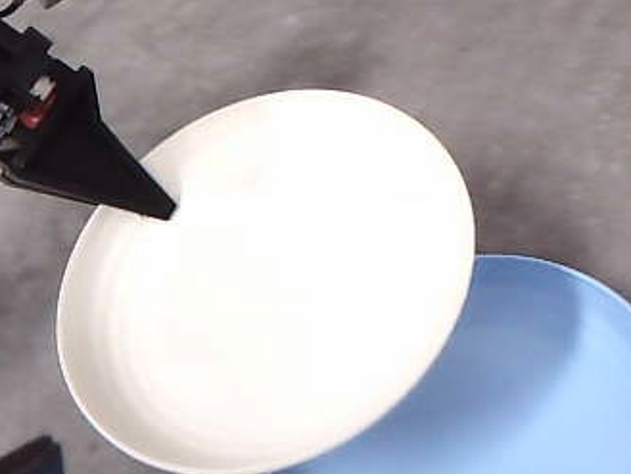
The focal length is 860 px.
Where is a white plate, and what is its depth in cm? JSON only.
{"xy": [242, 332], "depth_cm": 39.8}
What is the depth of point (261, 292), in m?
0.407
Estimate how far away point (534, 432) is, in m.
0.415
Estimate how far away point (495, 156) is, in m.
0.528
